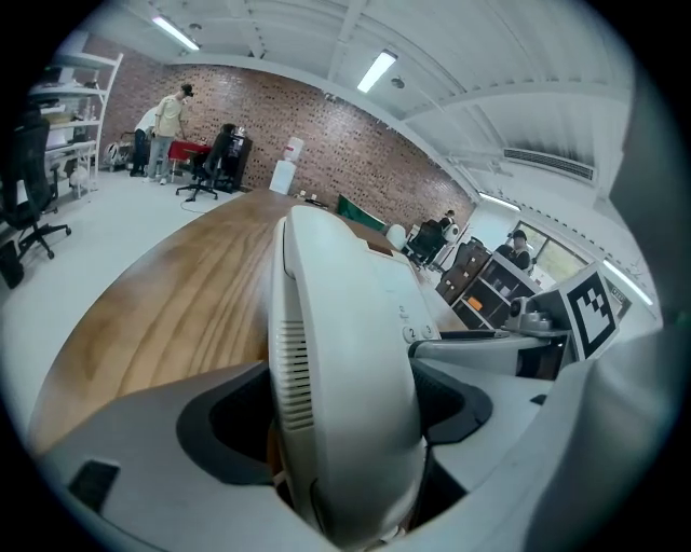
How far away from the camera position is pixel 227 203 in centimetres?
31.9

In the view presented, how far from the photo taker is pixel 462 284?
1.456m

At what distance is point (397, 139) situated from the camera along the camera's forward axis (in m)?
2.707

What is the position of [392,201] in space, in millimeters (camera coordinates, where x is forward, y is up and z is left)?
(3468, 1660, -1094)

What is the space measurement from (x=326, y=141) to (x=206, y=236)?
11.121 feet

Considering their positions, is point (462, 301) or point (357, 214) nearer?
point (462, 301)

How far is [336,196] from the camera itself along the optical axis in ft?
10.535

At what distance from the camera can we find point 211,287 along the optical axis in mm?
144

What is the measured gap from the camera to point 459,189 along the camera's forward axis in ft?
11.564

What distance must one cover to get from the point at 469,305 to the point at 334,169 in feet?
10.397

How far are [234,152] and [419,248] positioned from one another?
402.4cm

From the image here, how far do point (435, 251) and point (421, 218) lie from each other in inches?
41.69

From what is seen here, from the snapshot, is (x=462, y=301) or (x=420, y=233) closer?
(x=462, y=301)

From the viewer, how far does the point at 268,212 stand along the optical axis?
0.385 metres

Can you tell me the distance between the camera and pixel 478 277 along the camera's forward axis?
1352mm

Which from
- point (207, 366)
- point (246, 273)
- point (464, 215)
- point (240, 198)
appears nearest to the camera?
point (207, 366)

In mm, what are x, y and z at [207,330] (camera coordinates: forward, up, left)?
(111, -49, 117)
